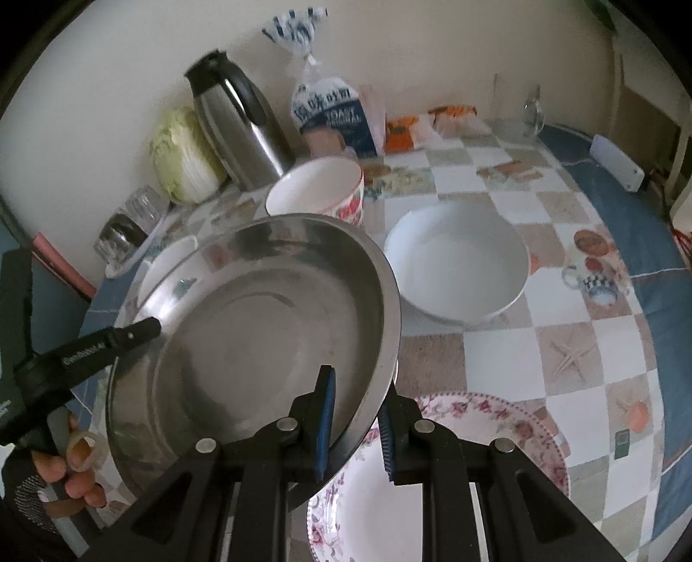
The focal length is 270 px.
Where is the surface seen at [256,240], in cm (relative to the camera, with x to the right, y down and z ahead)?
(-8.1, -5.5, 21.3)

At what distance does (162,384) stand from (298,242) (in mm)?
171

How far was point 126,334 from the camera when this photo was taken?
0.148 m

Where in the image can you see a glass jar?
(519, 108)

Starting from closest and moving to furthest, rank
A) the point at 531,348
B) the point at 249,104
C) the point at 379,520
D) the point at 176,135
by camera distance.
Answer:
the point at 379,520
the point at 531,348
the point at 249,104
the point at 176,135

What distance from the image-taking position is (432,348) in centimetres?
20.8

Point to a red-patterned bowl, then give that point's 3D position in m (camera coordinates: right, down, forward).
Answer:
(320,190), at (-0.038, -0.142, 0.309)

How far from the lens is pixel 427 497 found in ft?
0.172

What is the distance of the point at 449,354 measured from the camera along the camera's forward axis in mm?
202

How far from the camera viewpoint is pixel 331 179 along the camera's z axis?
11.74 inches

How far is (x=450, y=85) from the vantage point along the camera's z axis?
0.335m

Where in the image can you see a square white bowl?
(167, 266)

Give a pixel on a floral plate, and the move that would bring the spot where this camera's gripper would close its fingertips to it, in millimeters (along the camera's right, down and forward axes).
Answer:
(476, 432), offset (88, 55, 29)

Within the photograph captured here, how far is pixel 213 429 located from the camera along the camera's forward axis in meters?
0.152

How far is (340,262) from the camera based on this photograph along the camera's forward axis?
0.176 m

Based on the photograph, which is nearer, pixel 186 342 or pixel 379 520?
pixel 379 520

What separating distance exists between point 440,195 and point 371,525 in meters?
0.346

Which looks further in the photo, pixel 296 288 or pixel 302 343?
pixel 296 288

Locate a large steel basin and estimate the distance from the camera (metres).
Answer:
(260, 329), 0.181 metres

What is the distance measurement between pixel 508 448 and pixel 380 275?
97mm

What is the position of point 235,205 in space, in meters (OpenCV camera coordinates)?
(-0.209, -0.178, 0.424)

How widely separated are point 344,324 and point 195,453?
4.46 inches

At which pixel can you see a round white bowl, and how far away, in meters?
[459,264], 0.211 meters
